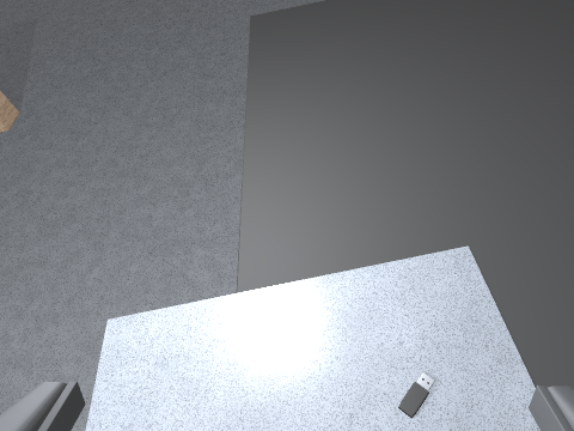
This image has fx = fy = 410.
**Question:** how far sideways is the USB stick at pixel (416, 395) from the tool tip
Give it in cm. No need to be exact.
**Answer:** Right 10 centimetres

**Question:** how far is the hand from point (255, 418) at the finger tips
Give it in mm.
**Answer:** 329 millimetres

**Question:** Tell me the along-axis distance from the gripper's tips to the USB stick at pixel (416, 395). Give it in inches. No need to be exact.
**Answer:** 7 inches

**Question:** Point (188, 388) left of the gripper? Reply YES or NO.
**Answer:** YES

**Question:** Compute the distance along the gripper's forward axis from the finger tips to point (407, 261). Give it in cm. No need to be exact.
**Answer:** 32 centimetres

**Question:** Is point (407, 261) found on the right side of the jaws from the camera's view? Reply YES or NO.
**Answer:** YES

